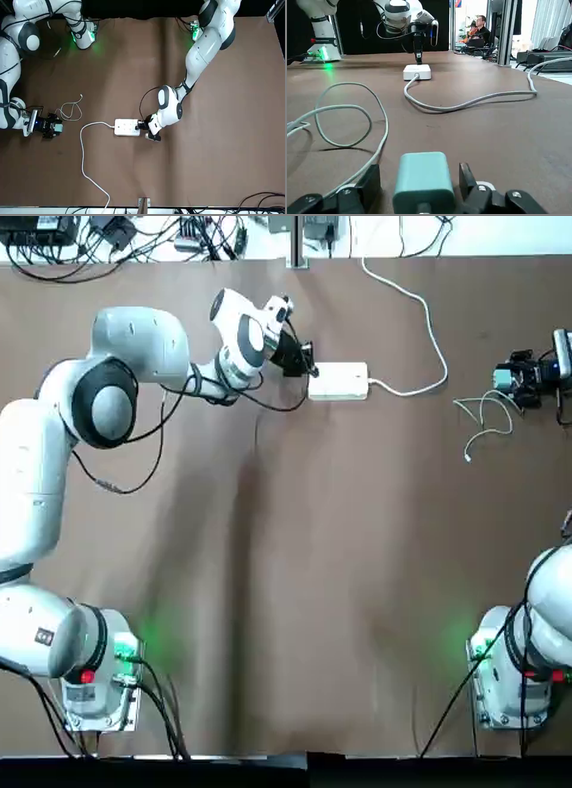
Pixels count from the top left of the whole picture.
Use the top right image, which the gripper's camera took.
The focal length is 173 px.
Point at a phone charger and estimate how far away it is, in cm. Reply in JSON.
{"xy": [424, 178], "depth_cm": 12.2}
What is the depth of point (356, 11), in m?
1.599
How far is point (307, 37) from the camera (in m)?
1.151
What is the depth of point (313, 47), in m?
1.070
